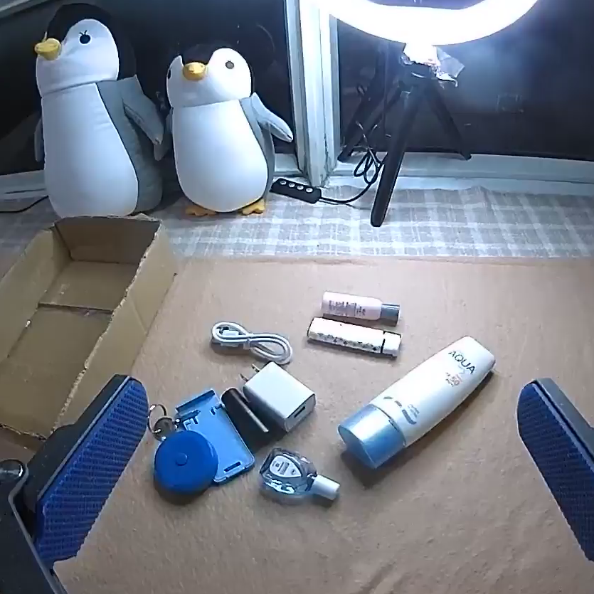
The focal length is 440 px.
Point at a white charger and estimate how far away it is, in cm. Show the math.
Pixel: (279, 398)
Endpoints: (252, 376), (304, 418)
Size in pixels = √((304 − 252)² + (418 − 376)²) = 67 px
Real size ≈ 5.2 cm
Distance = focal length × real size / size in pixels = 440 × 5.2 / 67 = 34.1 cm
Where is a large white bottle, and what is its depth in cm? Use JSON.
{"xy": [441, 382], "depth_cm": 32.0}
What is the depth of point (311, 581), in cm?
22.9
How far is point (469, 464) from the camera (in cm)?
29.0
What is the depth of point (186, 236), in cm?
52.2
